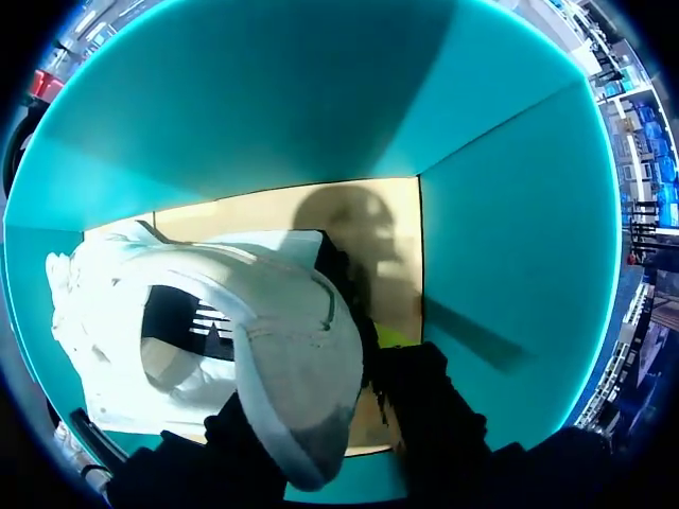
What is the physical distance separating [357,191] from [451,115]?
92 millimetres

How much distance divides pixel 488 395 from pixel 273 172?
16.1 cm

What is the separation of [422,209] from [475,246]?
62 millimetres

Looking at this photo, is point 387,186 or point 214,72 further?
point 387,186

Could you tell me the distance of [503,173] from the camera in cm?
7.1

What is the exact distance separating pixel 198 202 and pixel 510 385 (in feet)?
0.695

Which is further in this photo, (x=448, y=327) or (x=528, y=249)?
(x=448, y=327)

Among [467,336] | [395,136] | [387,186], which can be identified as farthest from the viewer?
[387,186]

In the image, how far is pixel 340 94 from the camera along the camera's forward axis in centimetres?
5.2

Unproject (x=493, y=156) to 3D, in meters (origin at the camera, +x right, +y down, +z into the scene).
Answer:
(0.062, -0.037, 0.074)

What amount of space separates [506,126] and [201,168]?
0.425ft

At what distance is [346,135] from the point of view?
7.9 cm

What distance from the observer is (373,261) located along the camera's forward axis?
154 millimetres

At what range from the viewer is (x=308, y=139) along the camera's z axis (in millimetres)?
78

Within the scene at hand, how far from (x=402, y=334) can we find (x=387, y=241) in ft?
0.243

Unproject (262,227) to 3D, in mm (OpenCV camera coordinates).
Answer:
(-55, -11, 144)

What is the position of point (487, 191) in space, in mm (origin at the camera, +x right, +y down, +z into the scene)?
(63, -23, 83)

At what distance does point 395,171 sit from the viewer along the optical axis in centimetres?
13.3

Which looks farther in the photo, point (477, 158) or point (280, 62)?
point (477, 158)

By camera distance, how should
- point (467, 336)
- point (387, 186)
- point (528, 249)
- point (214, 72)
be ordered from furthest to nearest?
point (387, 186) > point (467, 336) > point (528, 249) > point (214, 72)

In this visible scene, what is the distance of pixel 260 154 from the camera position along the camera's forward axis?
0.084 meters

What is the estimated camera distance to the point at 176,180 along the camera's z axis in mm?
89

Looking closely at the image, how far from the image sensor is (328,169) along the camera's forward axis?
11.8cm
